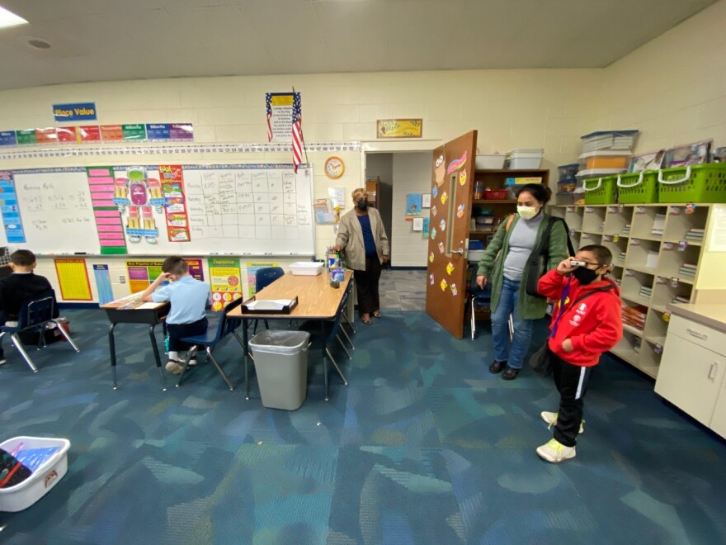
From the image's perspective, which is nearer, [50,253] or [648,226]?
[648,226]

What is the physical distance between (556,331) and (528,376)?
1087mm

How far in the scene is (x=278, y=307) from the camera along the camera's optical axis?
201cm

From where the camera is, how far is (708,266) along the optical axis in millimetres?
2041

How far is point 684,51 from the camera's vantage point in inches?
98.1

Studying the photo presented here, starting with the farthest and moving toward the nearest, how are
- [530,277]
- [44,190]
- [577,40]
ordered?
[44,190], [577,40], [530,277]

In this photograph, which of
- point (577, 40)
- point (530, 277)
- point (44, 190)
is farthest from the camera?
point (44, 190)

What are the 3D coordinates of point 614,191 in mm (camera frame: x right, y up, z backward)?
(2393, 774, -2762)

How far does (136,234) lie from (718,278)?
234 inches

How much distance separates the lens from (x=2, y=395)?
7.65ft

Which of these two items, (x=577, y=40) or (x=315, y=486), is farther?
(x=577, y=40)

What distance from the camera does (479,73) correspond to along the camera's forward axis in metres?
3.40

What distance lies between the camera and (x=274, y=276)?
3.20 meters

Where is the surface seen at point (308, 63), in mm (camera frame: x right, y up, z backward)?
(-599, 2318, -3213)

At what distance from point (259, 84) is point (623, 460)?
186 inches

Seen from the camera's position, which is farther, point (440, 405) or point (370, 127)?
point (370, 127)

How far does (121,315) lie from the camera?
2244 mm

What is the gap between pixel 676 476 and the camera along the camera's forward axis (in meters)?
1.62

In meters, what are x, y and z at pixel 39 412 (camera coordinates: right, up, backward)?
(-2.39, -1.03, -2.14)

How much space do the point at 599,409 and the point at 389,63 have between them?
3822 millimetres

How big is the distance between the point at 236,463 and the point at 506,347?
7.51 feet

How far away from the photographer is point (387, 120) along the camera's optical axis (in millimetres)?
3539

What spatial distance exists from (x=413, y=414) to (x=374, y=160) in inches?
231
